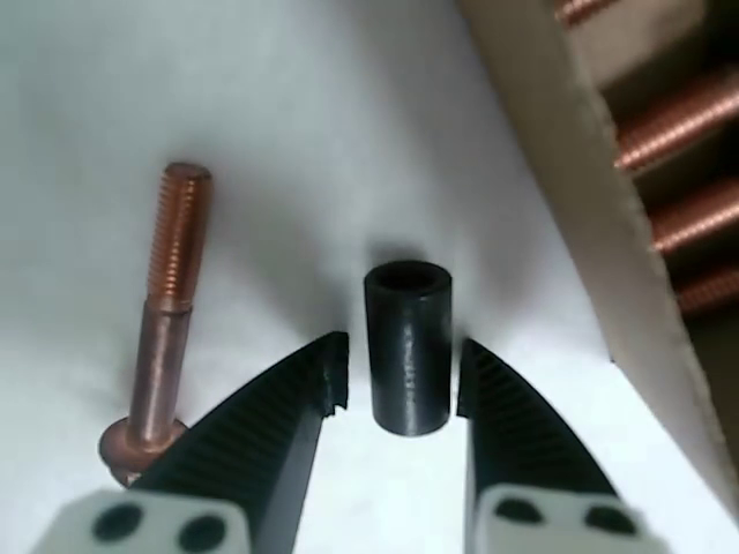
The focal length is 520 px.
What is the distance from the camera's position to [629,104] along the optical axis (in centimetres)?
10.9

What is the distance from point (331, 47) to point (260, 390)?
0.071 m

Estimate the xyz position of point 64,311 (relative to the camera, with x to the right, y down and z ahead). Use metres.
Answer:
(-0.078, 0.008, 0.129)

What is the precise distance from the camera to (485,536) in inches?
2.84

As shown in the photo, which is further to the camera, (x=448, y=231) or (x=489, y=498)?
(x=448, y=231)

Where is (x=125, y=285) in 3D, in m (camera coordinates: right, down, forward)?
(-0.061, 0.002, 0.126)

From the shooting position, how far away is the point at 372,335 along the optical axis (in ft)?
0.395

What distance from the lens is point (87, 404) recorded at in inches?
5.58

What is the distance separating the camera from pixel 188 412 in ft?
0.473

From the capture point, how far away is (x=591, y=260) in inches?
4.15

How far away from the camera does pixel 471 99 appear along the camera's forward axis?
10.8 cm

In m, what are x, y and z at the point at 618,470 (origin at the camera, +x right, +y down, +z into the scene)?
(0.071, 0.058, 0.156)

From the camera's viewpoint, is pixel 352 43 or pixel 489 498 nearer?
pixel 489 498

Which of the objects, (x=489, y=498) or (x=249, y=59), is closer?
(x=489, y=498)

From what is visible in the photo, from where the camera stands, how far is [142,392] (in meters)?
0.127

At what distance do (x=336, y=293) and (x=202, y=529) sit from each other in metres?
0.065

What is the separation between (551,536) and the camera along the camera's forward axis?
0.072 metres

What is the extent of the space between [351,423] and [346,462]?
1.5 centimetres

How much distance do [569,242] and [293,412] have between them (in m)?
0.070

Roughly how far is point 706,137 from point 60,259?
0.478 feet

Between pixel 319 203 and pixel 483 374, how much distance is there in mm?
53
